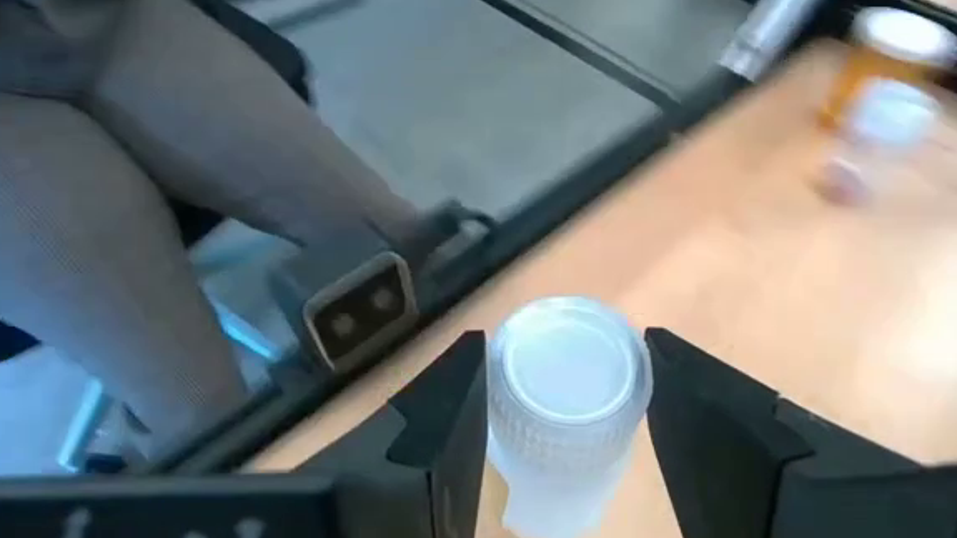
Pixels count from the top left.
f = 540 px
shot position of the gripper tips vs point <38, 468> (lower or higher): Higher.
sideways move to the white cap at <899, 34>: Right 210 millimetres.
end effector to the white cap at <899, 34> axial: 240 millimetres.
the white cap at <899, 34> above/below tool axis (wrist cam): Up 71 millimetres.
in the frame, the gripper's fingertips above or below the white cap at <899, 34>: Below.
